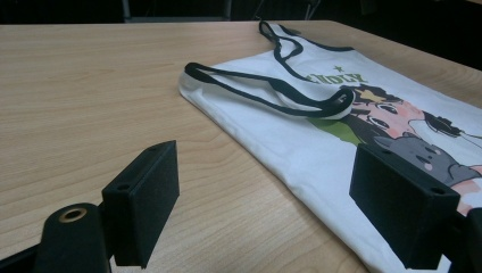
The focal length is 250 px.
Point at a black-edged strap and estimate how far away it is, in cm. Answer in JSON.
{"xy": [330, 106], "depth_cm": 23.5}
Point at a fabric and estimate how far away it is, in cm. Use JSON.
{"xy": [305, 100], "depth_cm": 25.1}
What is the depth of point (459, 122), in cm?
28.4
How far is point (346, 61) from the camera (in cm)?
40.1
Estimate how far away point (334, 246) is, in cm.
14.0
